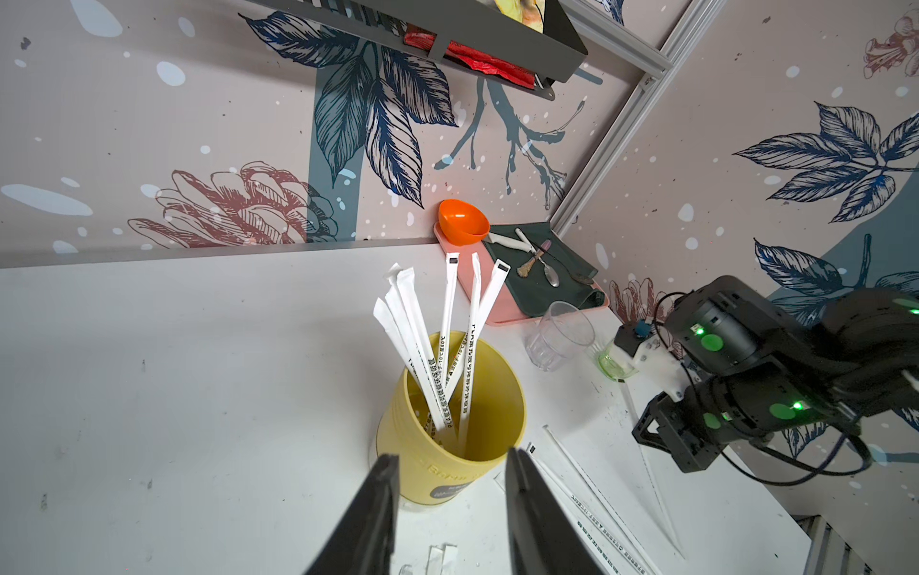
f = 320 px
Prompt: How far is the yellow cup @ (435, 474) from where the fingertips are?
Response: That's about 199 mm.

